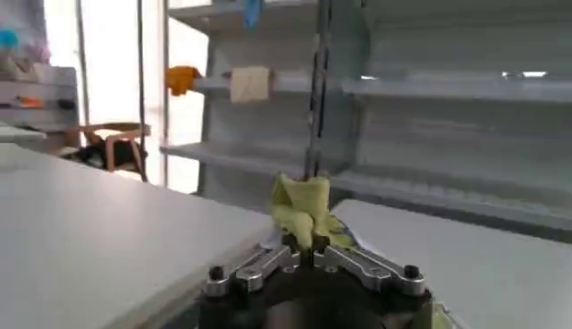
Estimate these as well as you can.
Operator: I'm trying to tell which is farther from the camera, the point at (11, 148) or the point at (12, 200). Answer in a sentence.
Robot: The point at (11, 148) is further.
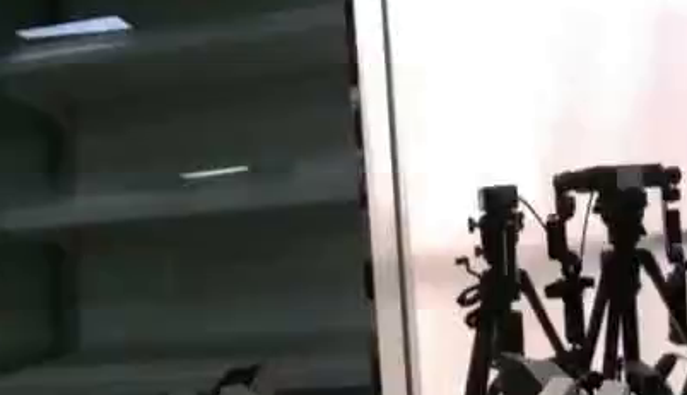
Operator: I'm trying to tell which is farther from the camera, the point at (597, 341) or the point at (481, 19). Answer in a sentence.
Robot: The point at (481, 19) is further.
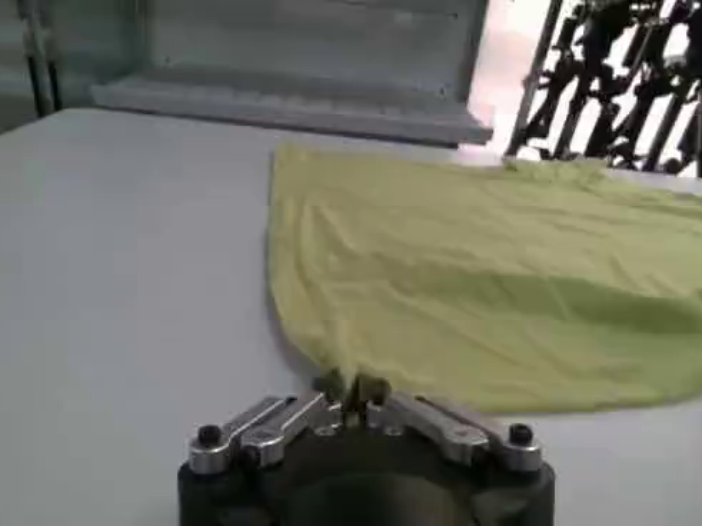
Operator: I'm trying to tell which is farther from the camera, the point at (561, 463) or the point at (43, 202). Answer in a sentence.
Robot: The point at (43, 202) is further.
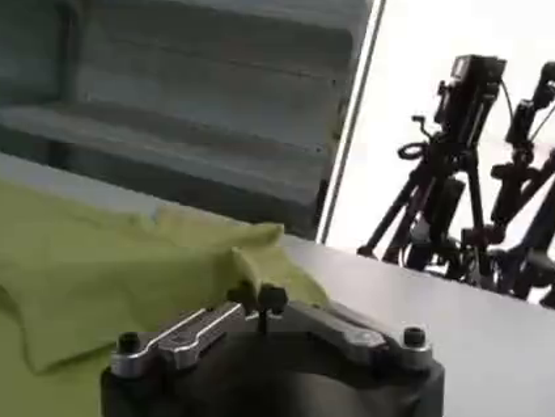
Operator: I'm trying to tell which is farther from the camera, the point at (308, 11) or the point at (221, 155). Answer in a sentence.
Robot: The point at (221, 155) is further.
